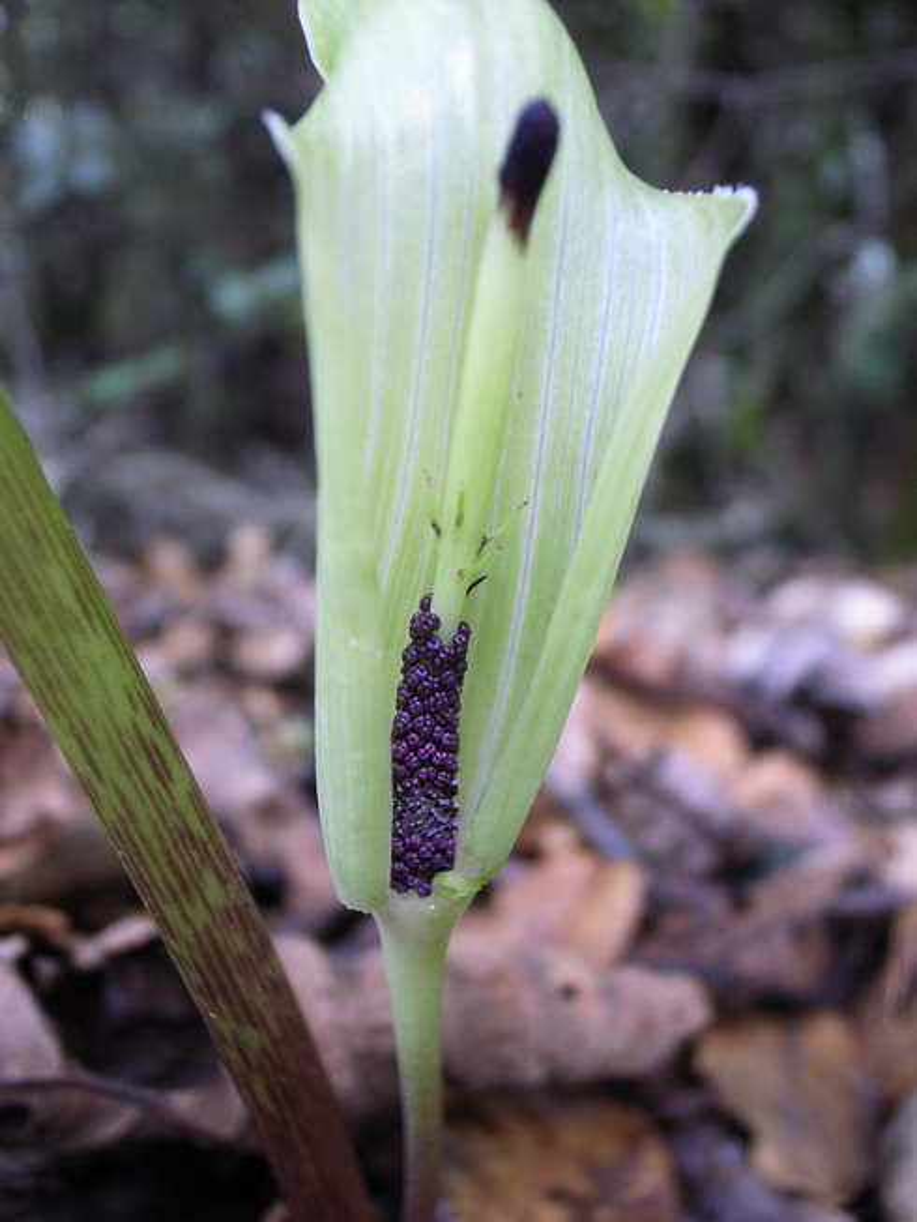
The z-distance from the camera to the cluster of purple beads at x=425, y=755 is sixteen centimetres.
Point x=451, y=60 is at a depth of fifteen centimetres.
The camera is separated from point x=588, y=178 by sixteen centimetres.
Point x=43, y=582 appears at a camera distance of fourteen centimetres.
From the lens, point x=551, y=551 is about sixteen centimetres away.
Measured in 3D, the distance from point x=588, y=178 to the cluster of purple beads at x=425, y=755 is six centimetres.
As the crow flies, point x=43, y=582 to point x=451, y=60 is six centimetres.
